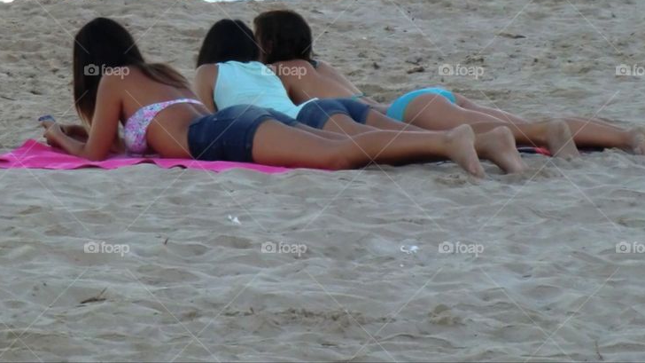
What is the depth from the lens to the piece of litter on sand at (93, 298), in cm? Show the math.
Edge pixels: (79, 303), (106, 289)
Actual span across the view ≈ 9.5 cm
Span in the image = √((106 − 79)² + (303 − 289)²) = 30 px
Focal length ≈ 2150 px
Distance from the camera = focal length × actual span ÷ span in the image = 2150 × 9.5 ÷ 30 = 680.8 cm
